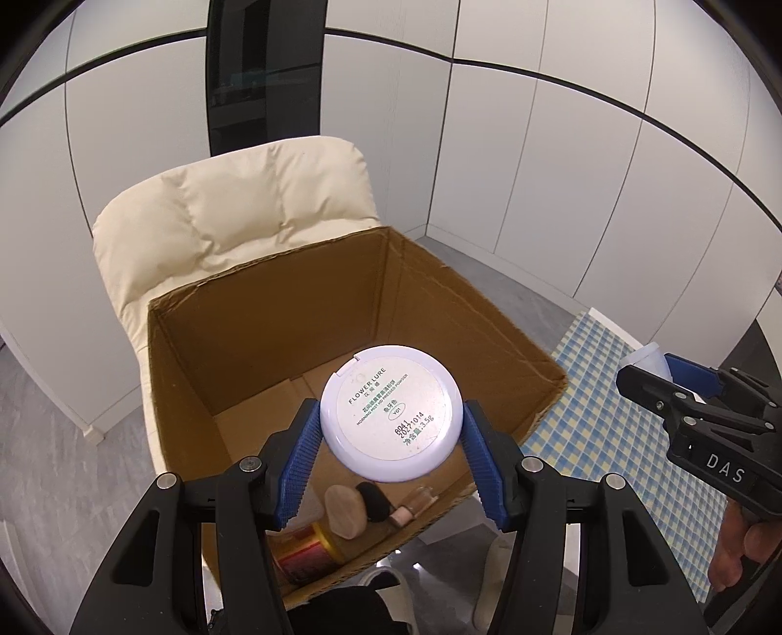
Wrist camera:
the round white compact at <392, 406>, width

5.4 centimetres

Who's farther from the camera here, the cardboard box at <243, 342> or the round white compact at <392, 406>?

the cardboard box

